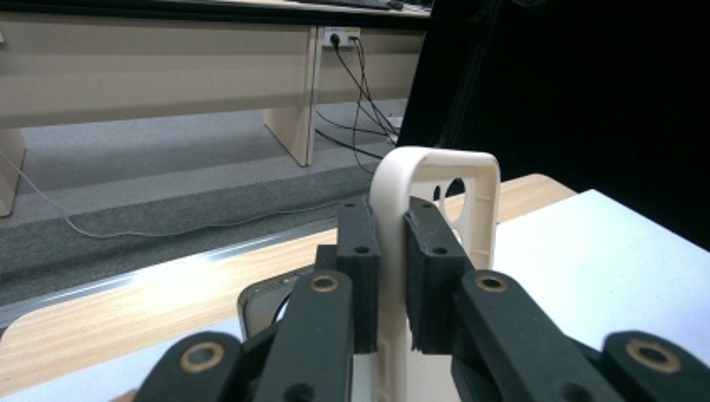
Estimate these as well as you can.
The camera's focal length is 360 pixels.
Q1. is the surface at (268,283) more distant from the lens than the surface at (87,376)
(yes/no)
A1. no

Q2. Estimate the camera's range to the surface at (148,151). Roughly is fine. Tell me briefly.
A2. 181 centimetres.

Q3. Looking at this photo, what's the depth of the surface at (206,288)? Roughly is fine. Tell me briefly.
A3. Roughly 38 centimetres.

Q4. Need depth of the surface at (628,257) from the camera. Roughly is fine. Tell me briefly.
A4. 48 centimetres, roughly.

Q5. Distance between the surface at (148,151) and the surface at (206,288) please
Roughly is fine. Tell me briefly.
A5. Around 171 centimetres, point to point.

